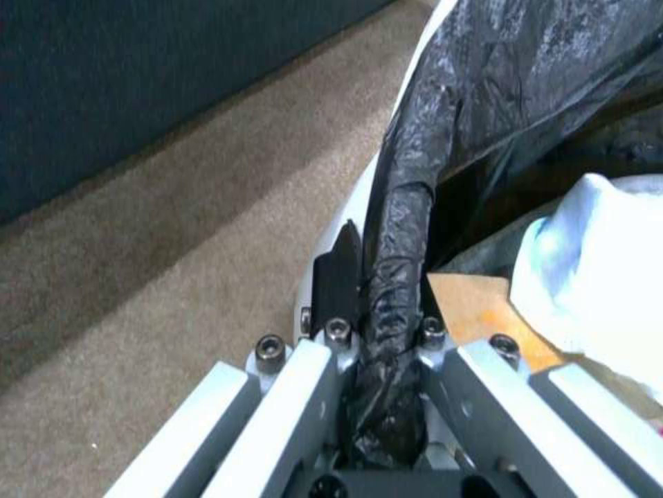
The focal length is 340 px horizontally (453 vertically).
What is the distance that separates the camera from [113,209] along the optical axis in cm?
41.4

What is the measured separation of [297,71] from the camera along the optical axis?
22.34 inches

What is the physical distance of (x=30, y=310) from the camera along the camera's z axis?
14.02 inches

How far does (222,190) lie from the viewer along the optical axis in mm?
458

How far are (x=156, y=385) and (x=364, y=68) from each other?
1.629 ft

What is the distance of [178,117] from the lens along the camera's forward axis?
0.253 m

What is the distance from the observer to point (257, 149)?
0.494 metres

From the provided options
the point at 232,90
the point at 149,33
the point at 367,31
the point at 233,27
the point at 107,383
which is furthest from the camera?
the point at 367,31

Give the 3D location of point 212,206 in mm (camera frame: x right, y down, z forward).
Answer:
(-159, -43, 447)

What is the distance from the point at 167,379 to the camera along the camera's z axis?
0.364 m

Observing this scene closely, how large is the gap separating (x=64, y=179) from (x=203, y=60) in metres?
0.108

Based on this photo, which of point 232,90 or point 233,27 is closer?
point 233,27

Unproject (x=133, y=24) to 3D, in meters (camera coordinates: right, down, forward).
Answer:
(-0.113, -0.095, 0.189)

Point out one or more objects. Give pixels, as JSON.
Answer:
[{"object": "black bag", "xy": [484, 82]}]

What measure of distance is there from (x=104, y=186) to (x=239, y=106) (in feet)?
0.662

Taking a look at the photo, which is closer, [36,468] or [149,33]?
[149,33]

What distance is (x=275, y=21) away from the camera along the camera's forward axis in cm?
26.3

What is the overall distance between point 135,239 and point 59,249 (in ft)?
0.258
